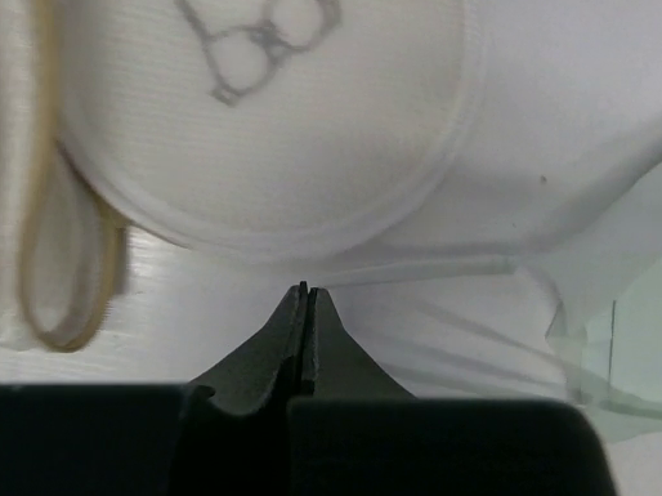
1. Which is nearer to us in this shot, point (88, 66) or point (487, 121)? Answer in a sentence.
Weighing point (88, 66) against point (487, 121) for camera distance, the nearer is point (88, 66).
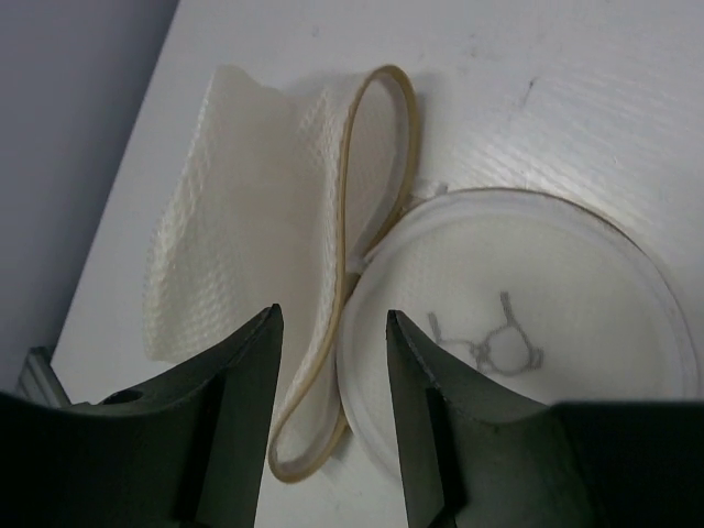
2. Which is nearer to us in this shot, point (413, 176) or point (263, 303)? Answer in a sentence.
Weighing point (413, 176) against point (263, 303) for camera distance, the nearer is point (263, 303).
